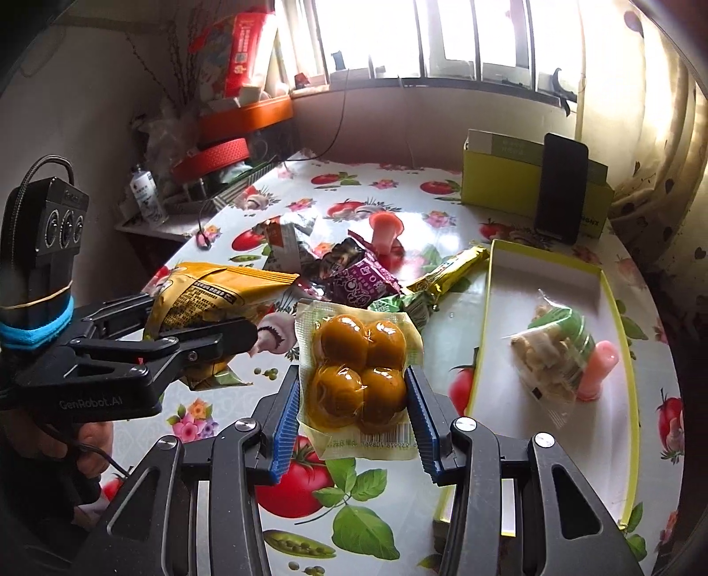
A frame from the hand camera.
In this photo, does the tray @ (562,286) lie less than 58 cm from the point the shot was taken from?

Yes

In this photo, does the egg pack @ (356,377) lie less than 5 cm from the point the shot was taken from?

No

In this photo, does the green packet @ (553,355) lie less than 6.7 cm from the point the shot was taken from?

No

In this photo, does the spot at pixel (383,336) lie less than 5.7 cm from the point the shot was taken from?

No

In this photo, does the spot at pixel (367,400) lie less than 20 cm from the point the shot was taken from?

Yes

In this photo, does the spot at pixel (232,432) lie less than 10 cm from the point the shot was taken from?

Yes

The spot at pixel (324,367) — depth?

It's roughly 11.1 cm from the lens.

